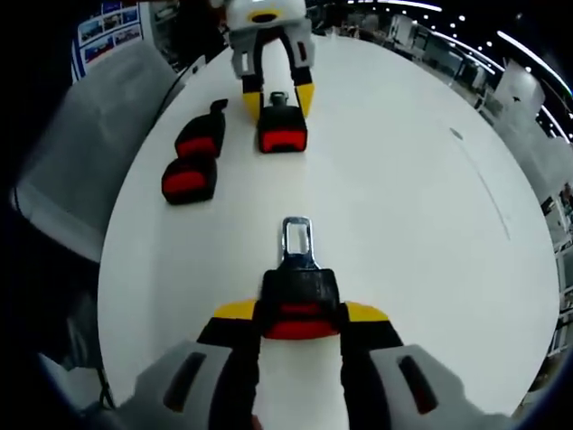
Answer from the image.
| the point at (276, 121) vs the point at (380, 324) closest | The point at (380, 324) |
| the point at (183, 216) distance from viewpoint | 6.4 inches |
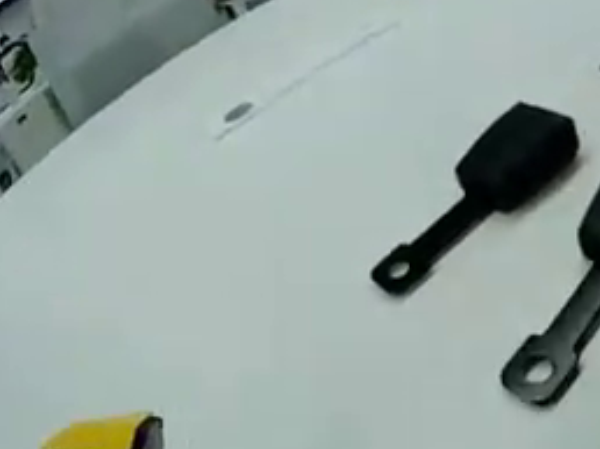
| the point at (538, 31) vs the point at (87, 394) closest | The point at (87, 394) |
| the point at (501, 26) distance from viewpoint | 17.0 inches |
